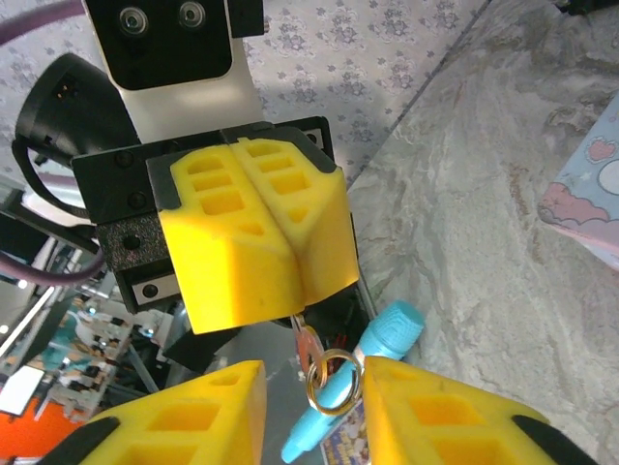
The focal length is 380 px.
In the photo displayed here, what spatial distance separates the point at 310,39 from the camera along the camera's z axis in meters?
0.62

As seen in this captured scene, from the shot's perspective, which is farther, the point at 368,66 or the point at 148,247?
the point at 368,66

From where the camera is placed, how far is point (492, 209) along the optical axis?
0.37m

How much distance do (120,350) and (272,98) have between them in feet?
11.80

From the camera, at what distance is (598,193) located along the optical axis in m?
0.20

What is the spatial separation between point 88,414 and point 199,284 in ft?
12.71

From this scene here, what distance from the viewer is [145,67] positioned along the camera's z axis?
12.5cm

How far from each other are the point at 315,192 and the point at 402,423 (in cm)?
5.6

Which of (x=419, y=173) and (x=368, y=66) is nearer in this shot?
(x=419, y=173)

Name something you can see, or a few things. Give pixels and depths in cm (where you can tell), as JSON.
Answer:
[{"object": "key", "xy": [307, 339], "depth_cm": 9.3}, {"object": "brass ring", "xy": [309, 387]}]

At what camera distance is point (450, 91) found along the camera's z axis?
1.822 feet

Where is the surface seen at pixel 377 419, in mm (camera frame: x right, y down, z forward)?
(13, 37, 75)

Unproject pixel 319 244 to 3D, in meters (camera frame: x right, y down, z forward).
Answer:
(0.002, 0.003, 0.087)

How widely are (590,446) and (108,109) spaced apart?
326mm

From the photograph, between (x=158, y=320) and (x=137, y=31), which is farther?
(x=158, y=320)

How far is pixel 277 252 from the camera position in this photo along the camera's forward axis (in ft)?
0.26

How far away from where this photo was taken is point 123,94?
5.12 inches

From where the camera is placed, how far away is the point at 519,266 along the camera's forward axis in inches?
12.39
